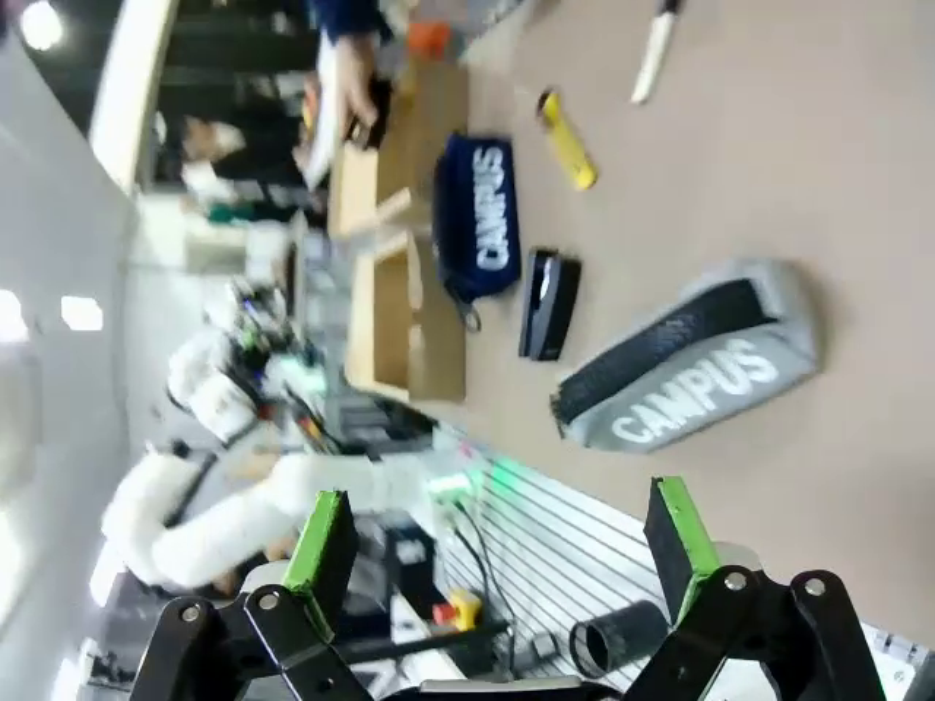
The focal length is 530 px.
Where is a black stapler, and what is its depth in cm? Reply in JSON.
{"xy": [548, 303], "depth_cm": 52.1}
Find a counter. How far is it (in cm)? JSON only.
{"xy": [833, 175], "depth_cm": 27.7}
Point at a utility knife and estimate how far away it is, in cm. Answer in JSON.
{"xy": [569, 139], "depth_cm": 51.1}
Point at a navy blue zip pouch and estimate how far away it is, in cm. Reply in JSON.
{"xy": [481, 212], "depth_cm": 62.0}
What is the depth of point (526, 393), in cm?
61.5
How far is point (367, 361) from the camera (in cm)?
92.0
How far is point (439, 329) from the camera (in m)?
0.735
